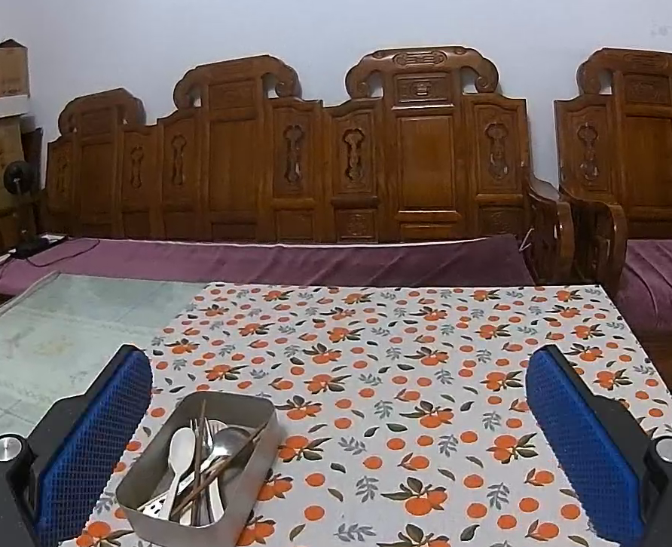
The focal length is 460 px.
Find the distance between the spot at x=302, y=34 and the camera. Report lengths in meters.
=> 1.528 m
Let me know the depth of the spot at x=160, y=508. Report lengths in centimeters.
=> 43.0 cm
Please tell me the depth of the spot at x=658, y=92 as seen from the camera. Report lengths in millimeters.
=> 1238 mm
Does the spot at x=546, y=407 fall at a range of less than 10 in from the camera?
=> yes
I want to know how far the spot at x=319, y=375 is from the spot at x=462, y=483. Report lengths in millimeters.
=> 285 mm
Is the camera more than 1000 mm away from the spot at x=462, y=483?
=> no
